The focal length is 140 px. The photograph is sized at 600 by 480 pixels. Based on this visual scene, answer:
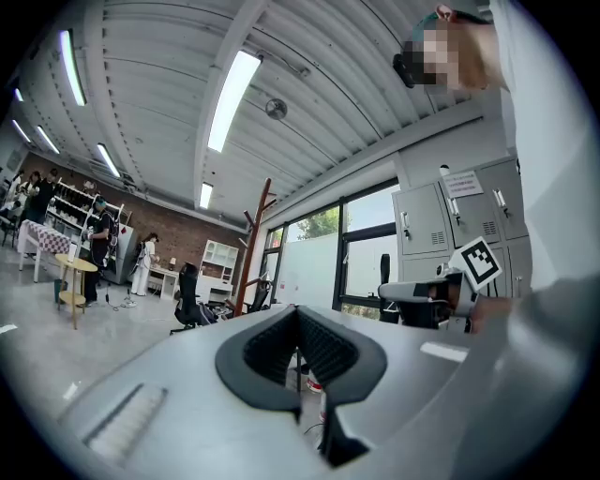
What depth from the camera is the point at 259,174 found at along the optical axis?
2.510m

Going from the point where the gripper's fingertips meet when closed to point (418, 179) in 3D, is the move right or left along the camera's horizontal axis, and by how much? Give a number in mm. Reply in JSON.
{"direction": "right", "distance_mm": 1267}

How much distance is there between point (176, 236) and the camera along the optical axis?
142.72 inches

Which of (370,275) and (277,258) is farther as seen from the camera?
(277,258)

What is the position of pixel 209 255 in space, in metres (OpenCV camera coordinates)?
(-2.787, 0.556, 4.020)

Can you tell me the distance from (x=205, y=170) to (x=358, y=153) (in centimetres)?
283.2

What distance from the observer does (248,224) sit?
16.205 feet

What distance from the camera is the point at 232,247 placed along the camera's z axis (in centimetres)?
452.7

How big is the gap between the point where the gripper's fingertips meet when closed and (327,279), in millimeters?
2169

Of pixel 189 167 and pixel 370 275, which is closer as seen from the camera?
pixel 370 275

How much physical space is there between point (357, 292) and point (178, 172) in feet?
13.760

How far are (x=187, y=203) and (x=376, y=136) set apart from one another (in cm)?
505.2

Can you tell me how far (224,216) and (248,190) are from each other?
2190mm

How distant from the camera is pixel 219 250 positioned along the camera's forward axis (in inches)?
167.18

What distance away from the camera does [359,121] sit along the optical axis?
1.316 meters

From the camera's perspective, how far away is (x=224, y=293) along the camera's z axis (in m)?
4.262

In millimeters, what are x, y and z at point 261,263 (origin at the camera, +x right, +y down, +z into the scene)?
(-1102, 780, 4107)

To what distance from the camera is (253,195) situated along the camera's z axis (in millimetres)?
3228

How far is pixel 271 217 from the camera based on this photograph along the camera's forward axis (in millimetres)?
3787

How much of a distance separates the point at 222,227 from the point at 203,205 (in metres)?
1.548

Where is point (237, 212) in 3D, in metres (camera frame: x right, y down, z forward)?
(-1.927, -0.819, 4.280)

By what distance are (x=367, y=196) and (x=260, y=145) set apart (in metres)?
1.805

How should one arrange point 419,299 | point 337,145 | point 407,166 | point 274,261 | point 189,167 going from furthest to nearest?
point 274,261
point 189,167
point 337,145
point 407,166
point 419,299

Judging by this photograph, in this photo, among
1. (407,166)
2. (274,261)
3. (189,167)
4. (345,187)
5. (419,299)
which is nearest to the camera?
(419,299)

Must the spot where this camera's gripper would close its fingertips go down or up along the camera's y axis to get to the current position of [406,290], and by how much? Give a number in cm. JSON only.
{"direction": "down", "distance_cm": 2.2}

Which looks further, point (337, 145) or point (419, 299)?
point (337, 145)

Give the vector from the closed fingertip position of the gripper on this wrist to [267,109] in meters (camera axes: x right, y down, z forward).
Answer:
(-0.280, -1.213, 0.885)
